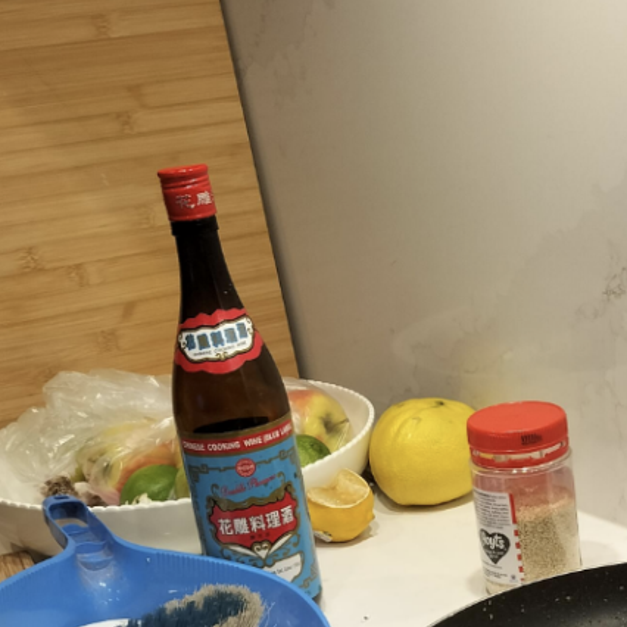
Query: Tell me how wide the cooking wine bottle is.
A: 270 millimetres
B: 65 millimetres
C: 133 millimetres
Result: B
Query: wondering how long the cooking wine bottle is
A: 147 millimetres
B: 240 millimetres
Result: B
